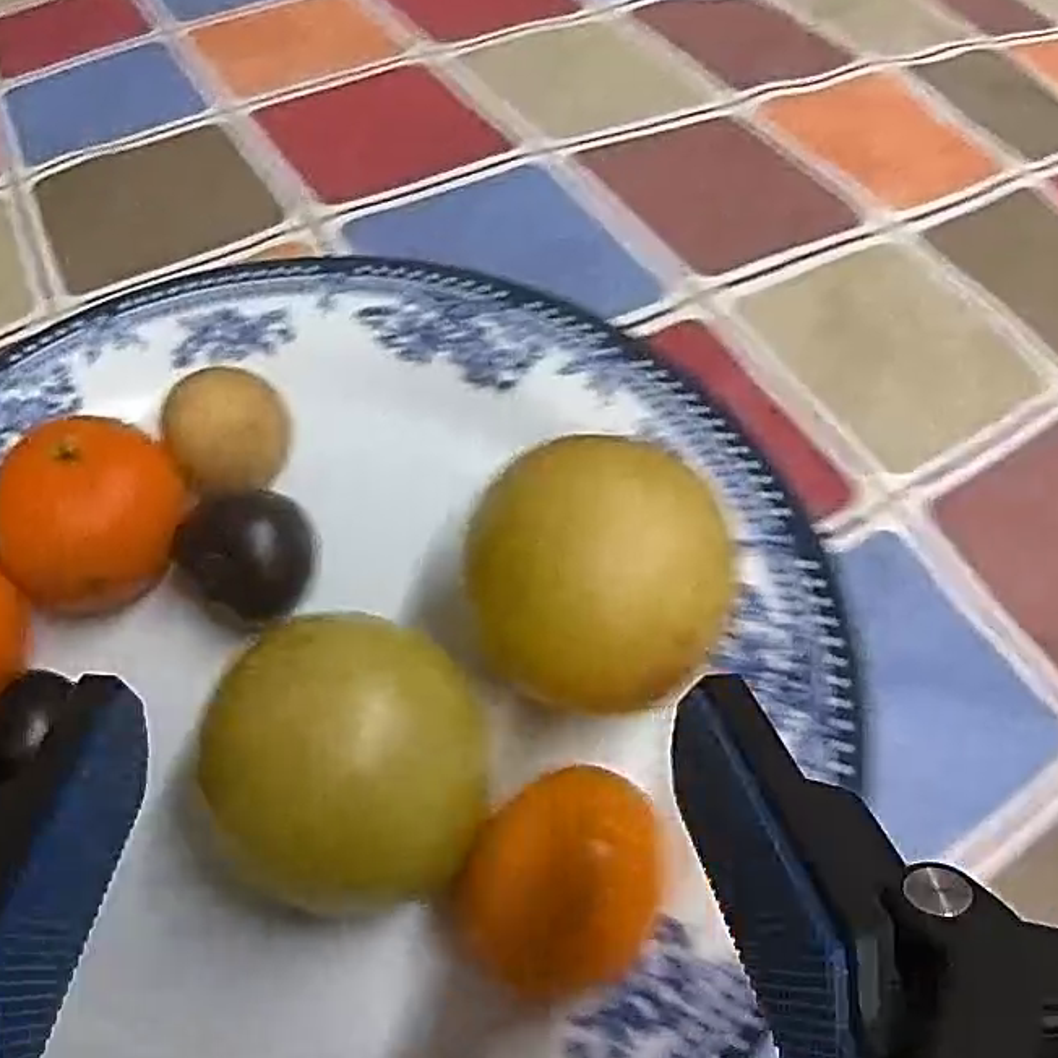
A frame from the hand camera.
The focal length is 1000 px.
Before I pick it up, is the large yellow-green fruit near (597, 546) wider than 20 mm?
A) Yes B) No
A
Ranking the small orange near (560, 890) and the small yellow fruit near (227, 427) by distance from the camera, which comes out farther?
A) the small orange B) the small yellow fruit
B
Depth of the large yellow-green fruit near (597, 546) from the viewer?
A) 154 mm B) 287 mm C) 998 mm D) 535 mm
A
